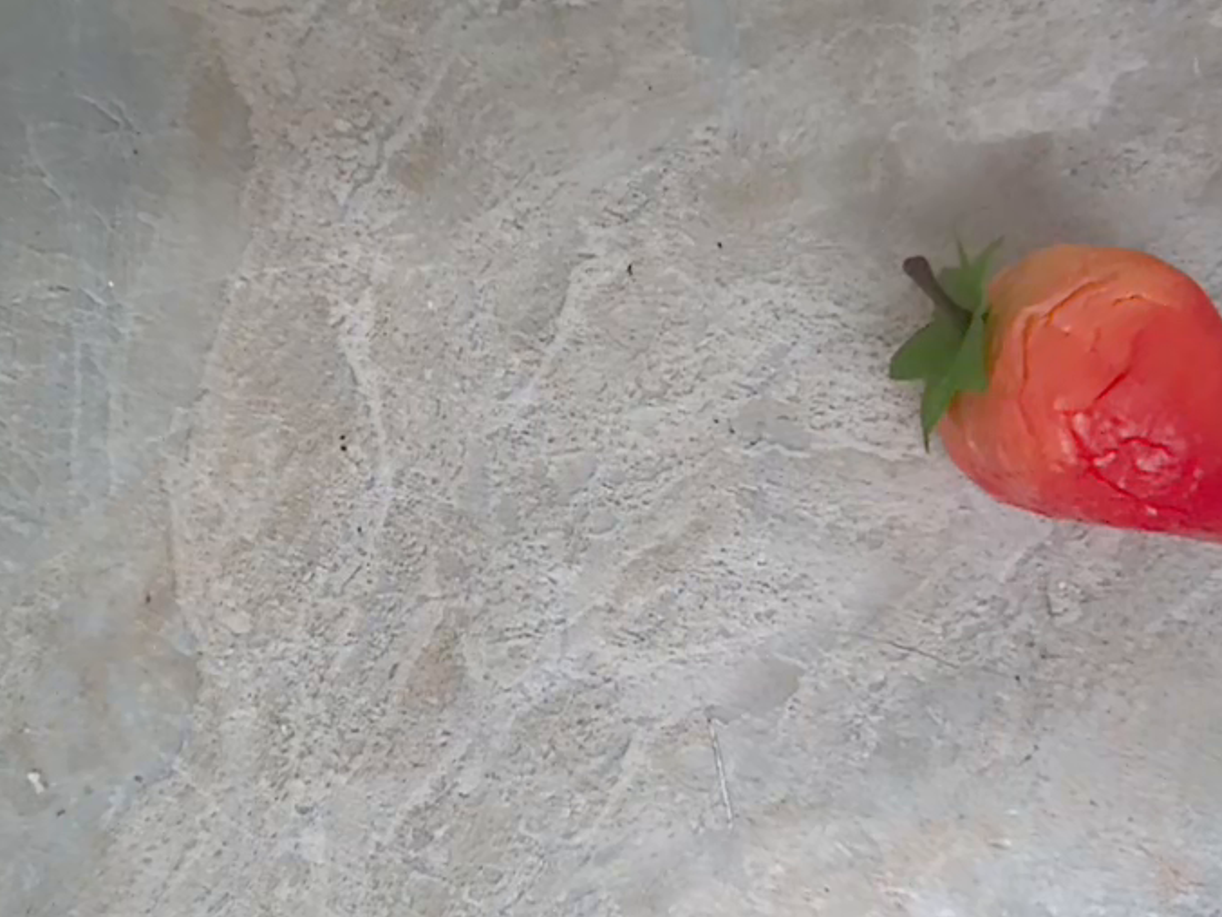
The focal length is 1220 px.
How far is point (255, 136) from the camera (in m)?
0.26
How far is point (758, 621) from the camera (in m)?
0.27
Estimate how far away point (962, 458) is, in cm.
25.5
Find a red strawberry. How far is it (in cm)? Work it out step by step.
Location: (1109, 391)
Edge pixels: (1100, 527), (1140, 251)
Span in pixels = √((1140 - 1100)² + (527 - 251)²) = 279 px
Actual span ≈ 5.1 cm
Depth = focal length · actual span / span in pixels = 1220 · 5.1 / 279 = 22.3 cm
